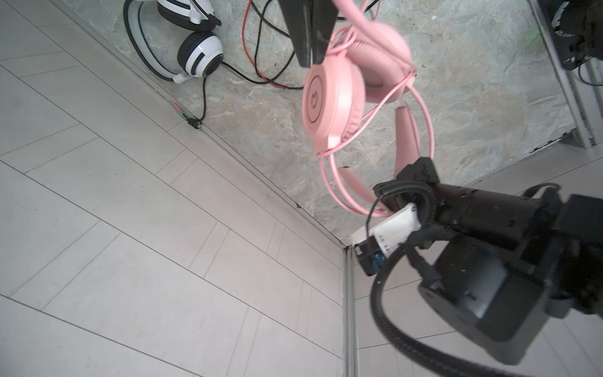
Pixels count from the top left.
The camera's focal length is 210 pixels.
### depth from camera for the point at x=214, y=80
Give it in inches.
21.6 inches.

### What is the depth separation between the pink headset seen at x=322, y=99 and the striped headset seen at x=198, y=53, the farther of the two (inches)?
7.2 inches.

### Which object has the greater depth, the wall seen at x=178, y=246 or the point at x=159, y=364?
The wall seen at x=178, y=246.

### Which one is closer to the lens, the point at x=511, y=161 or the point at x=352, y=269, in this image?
The point at x=511, y=161.

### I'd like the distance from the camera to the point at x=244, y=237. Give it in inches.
22.8 inches.

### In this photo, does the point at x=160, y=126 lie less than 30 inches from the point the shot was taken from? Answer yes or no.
Yes.

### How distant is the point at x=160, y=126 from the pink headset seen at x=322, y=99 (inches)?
20.7 inches.

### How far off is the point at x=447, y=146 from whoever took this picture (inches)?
22.3 inches.

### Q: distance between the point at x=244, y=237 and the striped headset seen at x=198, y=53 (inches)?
16.6 inches.

